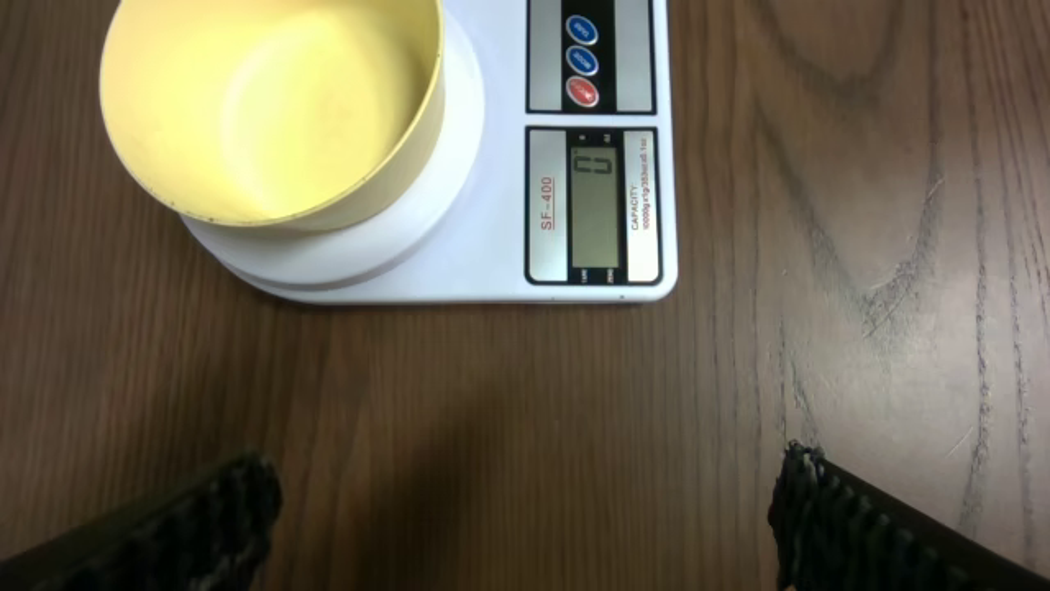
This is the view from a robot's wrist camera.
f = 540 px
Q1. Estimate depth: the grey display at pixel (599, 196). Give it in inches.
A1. The grey display at pixel (599, 196) sits about 8.7 in away.

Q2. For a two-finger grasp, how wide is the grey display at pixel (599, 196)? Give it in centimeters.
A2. Looks like 2.0 cm.

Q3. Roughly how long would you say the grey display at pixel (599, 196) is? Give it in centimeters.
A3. About 5.2 cm.

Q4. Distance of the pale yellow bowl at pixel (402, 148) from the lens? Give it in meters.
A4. Its depth is about 0.165 m.

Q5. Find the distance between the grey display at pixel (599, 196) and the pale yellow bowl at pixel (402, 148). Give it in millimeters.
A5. 88 mm or so.

